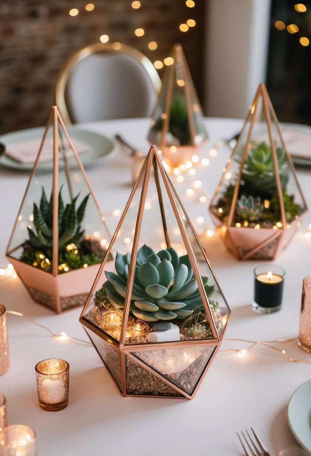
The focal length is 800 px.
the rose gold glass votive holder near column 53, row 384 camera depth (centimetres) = 84
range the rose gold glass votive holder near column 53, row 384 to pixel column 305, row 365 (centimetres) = 29
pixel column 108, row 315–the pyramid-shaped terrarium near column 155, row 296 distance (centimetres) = 6
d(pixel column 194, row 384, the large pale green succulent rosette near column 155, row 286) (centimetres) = 12
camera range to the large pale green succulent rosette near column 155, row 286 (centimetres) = 83
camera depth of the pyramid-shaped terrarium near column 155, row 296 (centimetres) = 83
